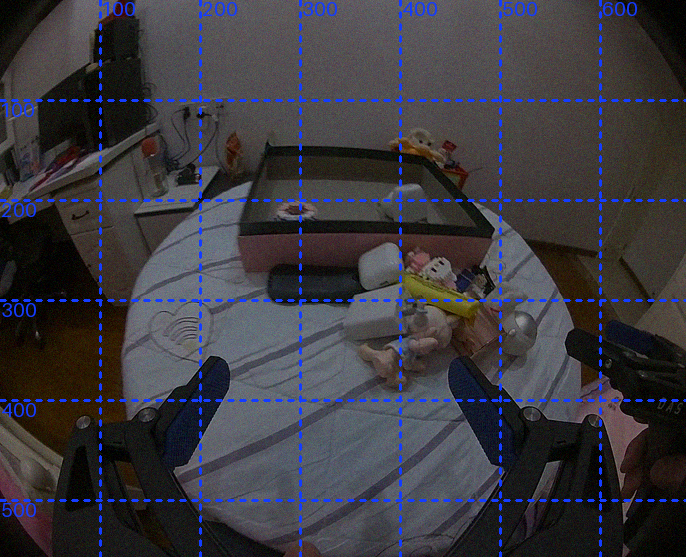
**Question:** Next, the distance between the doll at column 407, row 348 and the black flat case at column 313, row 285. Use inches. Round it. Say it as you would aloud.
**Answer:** four inches

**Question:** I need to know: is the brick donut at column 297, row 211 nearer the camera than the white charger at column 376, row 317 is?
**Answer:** no

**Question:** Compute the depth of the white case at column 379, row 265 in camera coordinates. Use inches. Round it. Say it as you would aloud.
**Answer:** nine inches

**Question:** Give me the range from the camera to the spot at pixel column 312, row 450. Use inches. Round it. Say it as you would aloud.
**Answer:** six inches

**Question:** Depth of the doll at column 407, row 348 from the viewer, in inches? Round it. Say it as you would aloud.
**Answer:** seven inches

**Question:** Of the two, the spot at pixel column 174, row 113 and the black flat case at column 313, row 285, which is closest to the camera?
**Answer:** the black flat case at column 313, row 285

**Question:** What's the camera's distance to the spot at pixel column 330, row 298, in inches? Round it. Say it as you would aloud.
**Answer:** ten inches

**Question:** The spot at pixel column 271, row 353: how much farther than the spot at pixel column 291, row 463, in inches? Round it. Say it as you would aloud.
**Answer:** two inches

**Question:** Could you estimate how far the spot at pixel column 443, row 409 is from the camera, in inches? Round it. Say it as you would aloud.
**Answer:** seven inches

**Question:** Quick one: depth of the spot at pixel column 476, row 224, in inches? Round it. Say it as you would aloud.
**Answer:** twelve inches

